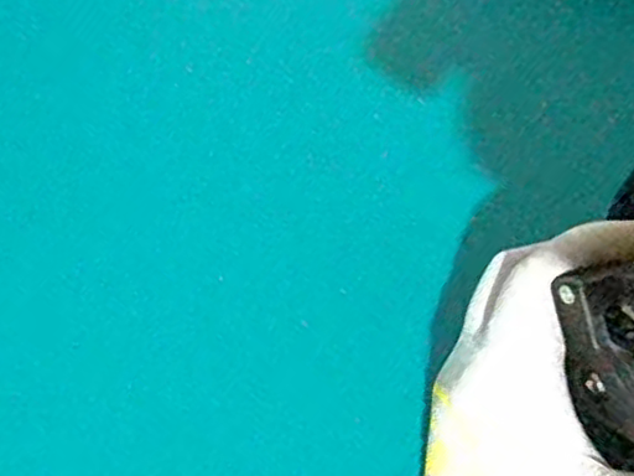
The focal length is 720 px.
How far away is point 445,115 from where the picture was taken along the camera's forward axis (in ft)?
1.895

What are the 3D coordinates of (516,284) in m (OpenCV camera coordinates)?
(0.064, 0.015, 0.245)

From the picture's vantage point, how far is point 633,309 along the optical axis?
227 millimetres

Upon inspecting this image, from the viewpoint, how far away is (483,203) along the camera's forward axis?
22.72 inches

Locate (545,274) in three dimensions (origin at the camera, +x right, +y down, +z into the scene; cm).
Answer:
(7.2, 1.1, 24.1)

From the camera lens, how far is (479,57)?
1.828 ft

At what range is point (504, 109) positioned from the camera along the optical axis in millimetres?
559

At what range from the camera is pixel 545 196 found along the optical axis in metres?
0.570

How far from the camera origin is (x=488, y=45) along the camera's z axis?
0.552 meters

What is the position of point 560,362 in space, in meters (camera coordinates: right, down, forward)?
(0.075, 0.038, 0.237)

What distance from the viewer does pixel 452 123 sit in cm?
57.5

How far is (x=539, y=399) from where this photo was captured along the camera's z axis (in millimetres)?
231

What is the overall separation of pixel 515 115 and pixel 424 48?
0.086 m
